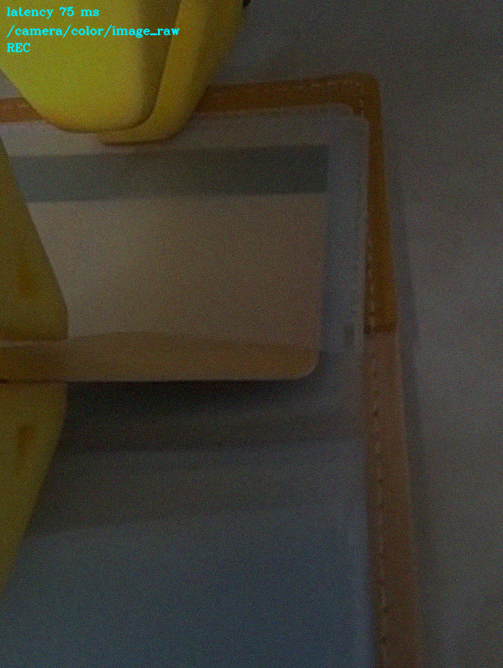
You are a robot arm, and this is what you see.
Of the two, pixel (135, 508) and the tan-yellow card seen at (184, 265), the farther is the tan-yellow card seen at (184, 265).
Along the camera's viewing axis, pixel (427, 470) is 0.087 metres out.
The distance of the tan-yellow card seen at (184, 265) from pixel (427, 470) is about 0.045 metres.
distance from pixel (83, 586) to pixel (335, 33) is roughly 0.115 metres
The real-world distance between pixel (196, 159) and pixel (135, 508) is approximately 0.061 metres.
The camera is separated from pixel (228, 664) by 0.073 metres.
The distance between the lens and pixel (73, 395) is 0.097 metres.
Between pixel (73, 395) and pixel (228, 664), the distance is 0.040 metres.
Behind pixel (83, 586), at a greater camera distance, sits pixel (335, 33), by 0.068 metres.
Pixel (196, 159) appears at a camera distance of 0.123 metres.
